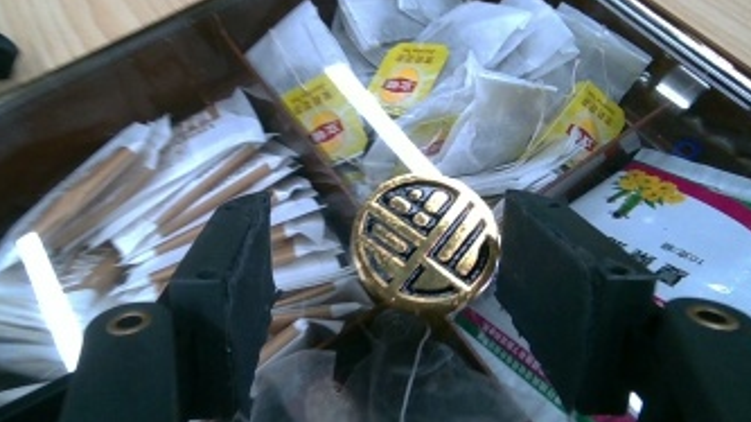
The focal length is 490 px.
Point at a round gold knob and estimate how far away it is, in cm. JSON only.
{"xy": [425, 244], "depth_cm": 9.2}
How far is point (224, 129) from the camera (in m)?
0.179
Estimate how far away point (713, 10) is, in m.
0.253
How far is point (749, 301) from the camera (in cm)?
12.8
